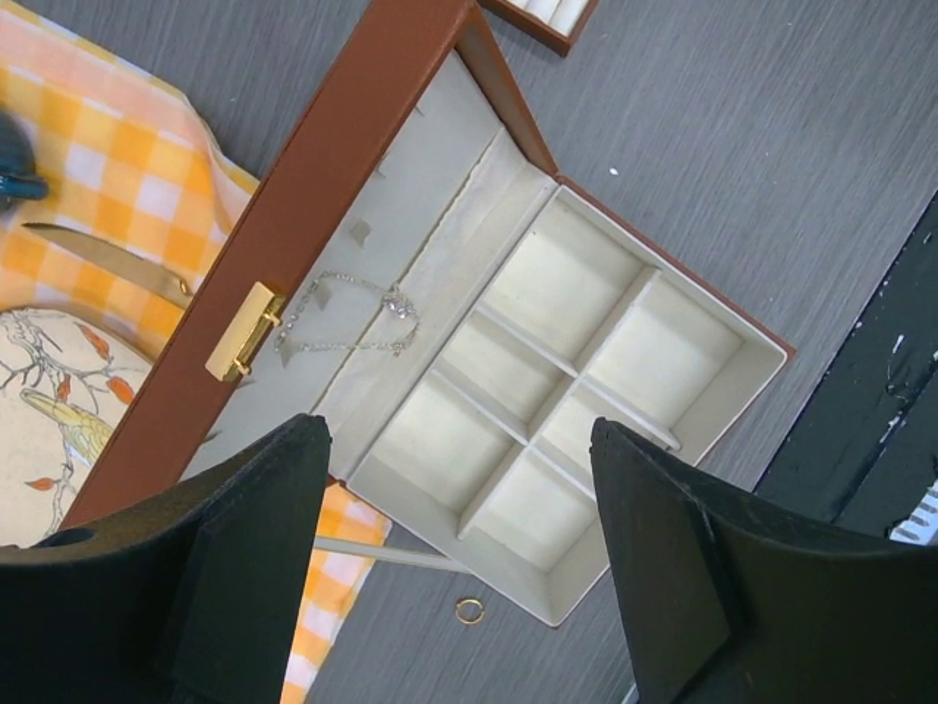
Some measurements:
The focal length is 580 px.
The blue mug is on the left or the right of the end effector? -> Left
What's the approach-axis offset to the knife from the fingertips? -> 226 millimeters
How far is the knife displaced sideways from the gripper fingers? -> Left: 247 millimeters
what's the forward distance to the blue mug from the fingertips along the gripper's pointing direction -> 219 millimeters
